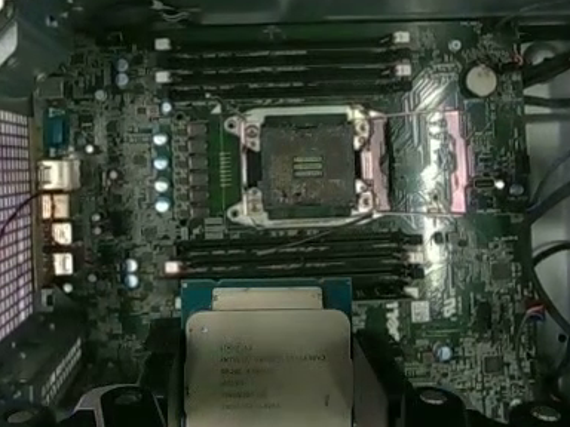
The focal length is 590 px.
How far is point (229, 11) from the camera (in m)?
0.344
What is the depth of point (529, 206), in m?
0.375
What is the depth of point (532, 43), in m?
0.399
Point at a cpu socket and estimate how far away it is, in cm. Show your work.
Pixel: (312, 159)
Edges: (241, 169), (386, 164)
Size in pixels = √((386 - 241)² + (169 - 164)²) = 145 px
True size ≈ 9.2 cm
Depth = focal length · true size / size in pixels = 590 · 9.2 / 145 = 37.4 cm
